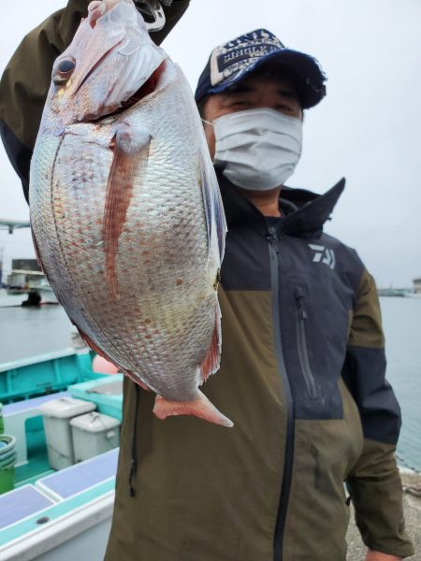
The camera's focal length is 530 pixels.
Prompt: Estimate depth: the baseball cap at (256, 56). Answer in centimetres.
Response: 99.2 cm.

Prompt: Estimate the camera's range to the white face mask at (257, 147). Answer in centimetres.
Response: 100.3 cm.

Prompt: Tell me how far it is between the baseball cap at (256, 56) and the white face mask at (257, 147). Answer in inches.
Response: 6.6 in.

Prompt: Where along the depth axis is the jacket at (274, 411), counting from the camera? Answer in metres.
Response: 0.902 m.

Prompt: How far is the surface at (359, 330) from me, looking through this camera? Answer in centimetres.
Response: 111.8 cm.

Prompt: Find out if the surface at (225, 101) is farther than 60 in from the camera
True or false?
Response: False.

